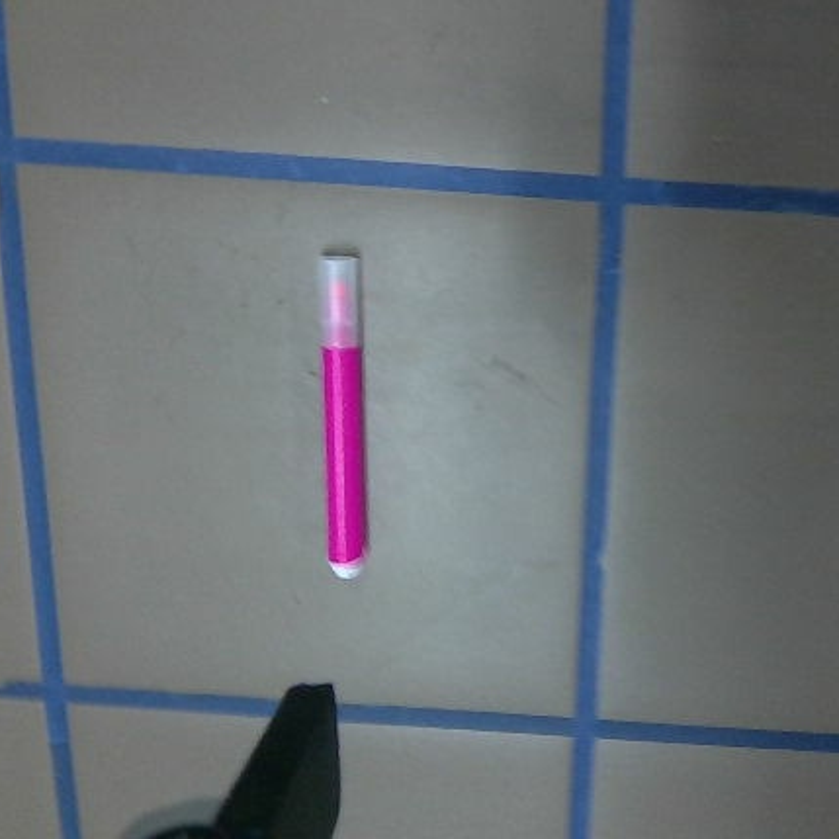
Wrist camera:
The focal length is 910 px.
[request] Range to the pen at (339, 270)?
[reply] approximately 365 mm
[request] Operator question: is the pen to the gripper's left in this view?
[reply] yes
